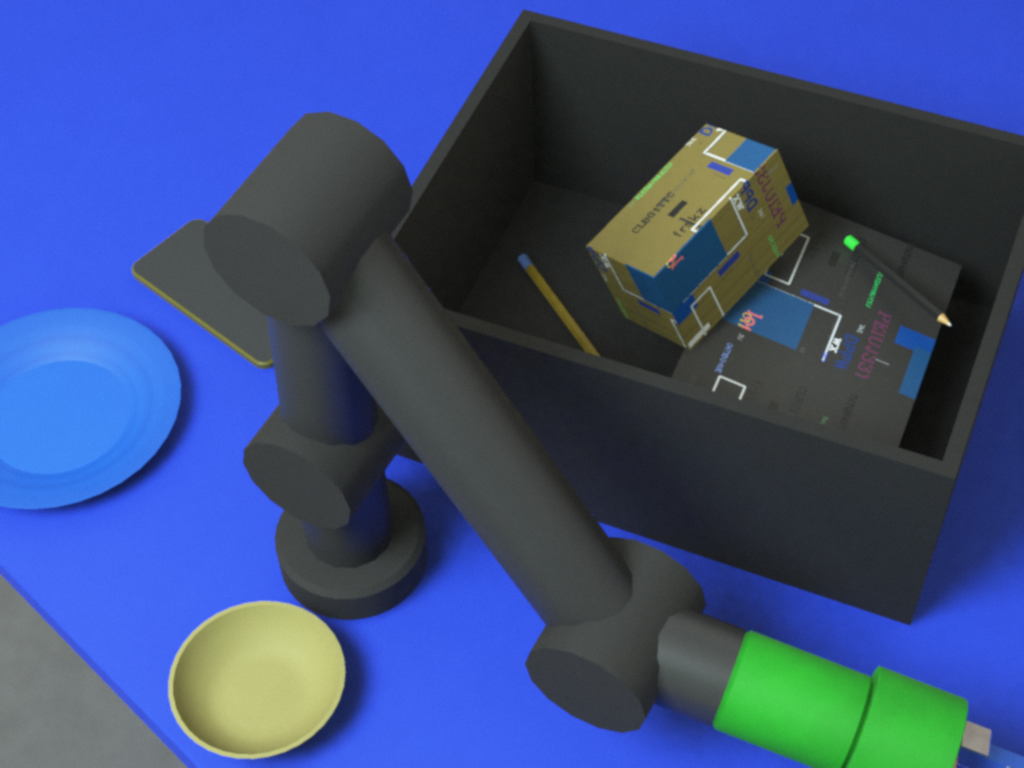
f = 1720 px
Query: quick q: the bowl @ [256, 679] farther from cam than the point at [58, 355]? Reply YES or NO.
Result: NO
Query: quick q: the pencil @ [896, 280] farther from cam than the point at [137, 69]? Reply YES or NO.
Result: NO
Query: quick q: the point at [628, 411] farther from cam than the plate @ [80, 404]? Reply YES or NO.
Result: NO
